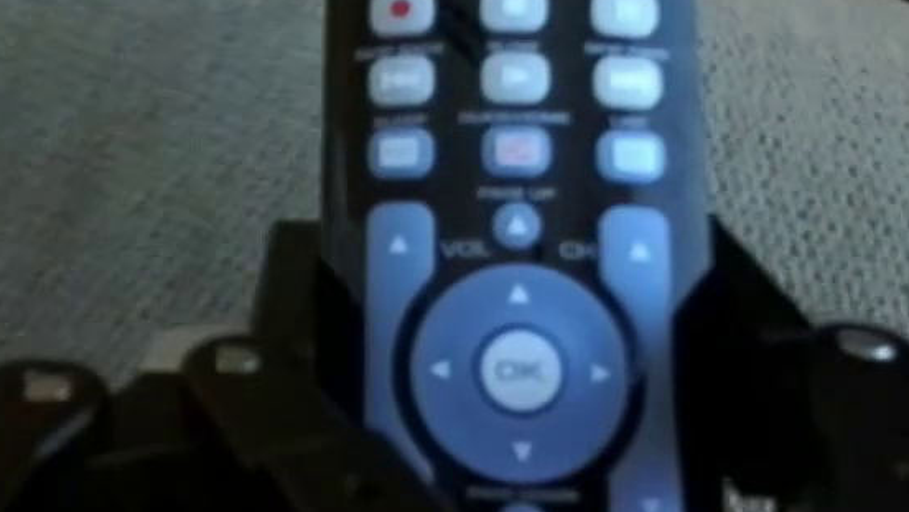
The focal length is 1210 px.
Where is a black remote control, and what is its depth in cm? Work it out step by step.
Pixel: (512, 163)
Opposite edges: (325, 117), (700, 117)
Size in pixels = 700 - 325 = 375 px
Real size ~ 4.6 cm
Depth = focal length * real size / size in pixels = 1210 * 4.6 / 375 = 14.8 cm
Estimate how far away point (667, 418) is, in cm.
14.0
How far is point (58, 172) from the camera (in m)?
0.23
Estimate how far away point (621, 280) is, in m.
0.14
